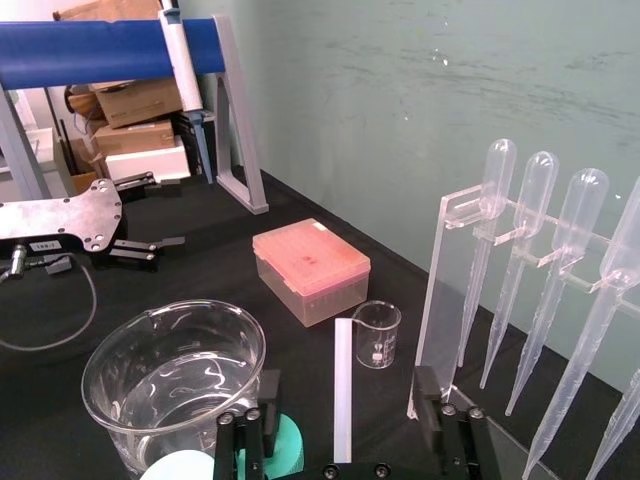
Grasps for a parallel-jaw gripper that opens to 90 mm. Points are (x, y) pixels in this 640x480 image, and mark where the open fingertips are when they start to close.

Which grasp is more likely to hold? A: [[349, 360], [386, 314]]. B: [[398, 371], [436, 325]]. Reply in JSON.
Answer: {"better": "A", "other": "slips"}

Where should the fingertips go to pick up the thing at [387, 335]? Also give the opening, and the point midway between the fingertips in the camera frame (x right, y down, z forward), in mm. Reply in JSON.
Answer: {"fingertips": [[341, 335], [409, 342]], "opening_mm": 62, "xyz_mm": [47, 85, 359]}

